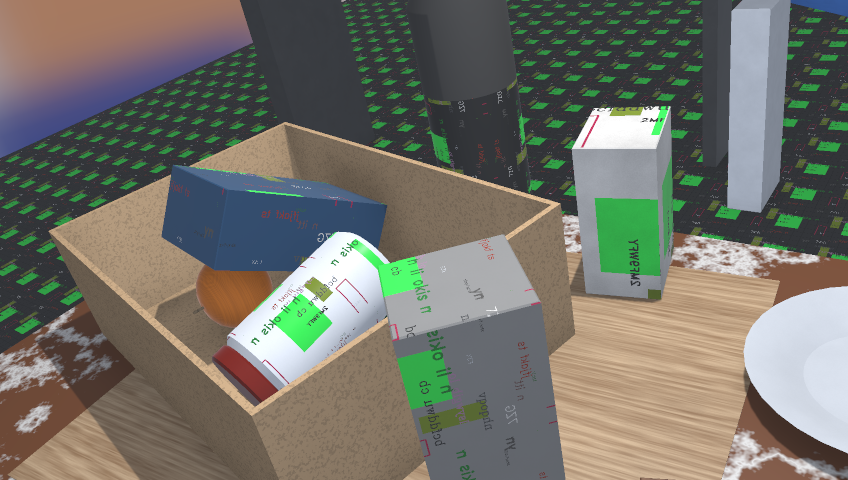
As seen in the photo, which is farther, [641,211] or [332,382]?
[641,211]

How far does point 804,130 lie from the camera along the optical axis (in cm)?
275.0

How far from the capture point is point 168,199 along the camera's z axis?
641mm

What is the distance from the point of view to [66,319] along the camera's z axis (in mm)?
754

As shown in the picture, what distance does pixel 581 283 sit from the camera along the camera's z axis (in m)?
0.632

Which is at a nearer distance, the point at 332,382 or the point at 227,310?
the point at 332,382

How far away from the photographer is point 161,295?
0.739 meters

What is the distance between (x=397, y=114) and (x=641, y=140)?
328.8 cm

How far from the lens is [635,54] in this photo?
3836mm

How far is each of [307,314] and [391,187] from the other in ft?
0.615

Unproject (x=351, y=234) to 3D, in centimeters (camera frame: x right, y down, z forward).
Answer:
(-5.7, -0.4, 56.5)

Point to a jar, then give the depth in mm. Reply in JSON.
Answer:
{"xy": [306, 318], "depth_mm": 525}

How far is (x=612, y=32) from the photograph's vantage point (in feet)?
13.892

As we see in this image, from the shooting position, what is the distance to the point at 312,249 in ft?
2.102

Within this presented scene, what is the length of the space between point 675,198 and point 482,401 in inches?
92.02

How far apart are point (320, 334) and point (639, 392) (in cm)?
23.2

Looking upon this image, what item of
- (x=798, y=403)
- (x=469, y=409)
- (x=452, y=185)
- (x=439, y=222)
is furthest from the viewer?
(x=439, y=222)

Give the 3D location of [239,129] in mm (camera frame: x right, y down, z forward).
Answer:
(-1035, -620, 4046)
